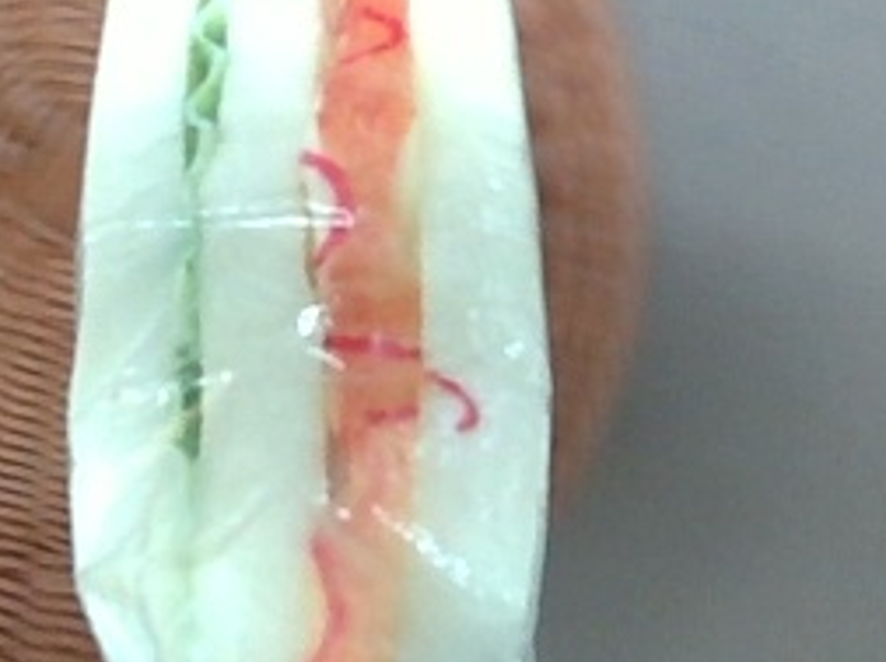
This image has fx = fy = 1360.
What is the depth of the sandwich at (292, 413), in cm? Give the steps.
Actual span ≈ 4.7 cm
Endpoints: (71, 413), (548, 413)
Apparent span = 548 − 71 = 477 px
Depth = focal length × actual span ÷ apparent span = 1360 × 4.7 ÷ 477 = 13.4 cm
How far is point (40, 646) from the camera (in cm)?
37.5
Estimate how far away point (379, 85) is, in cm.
14.8
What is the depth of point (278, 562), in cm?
12.2
